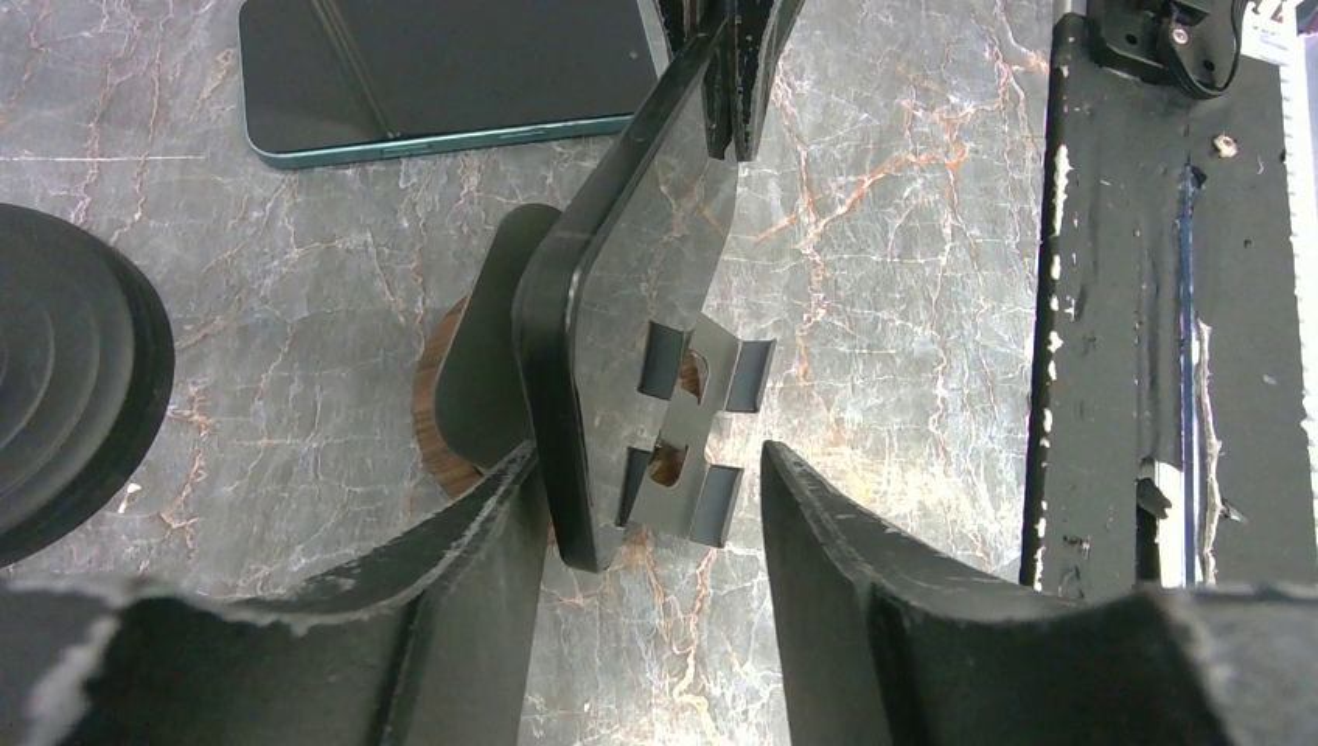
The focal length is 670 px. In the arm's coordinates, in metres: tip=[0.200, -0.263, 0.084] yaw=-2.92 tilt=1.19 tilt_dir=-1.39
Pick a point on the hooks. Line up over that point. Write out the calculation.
Hooks: pixel (714, 501)
Going straight down, the gripper lands at: (641, 491)
Error right in the picture ≈ 0.023 m
Error up in the picture ≈ -0.001 m
Picture right, in the arm's axes = (cos(yaw), sin(yaw)) = (cos(-2.92), sin(-2.92)) = (-0.976, -0.220)
Picture up, in the arm's axes = (-sin(yaw), cos(yaw)) = (0.220, -0.976)
Move = error right · picture right + error up · picture up = 0.023 · (-0.976, -0.220) + (-0.001) · (0.220, -0.976) = (-0.023, -0.004) m
Target = tip + move = (0.200, -0.263) + (-0.023, -0.004) = (0.177, -0.267) m
Length of the move = √((-0.023)² + (-0.004)²) = 0.023 m
Already lined up (within 0.02 m)? 0.023 ≥ 0.02, so no
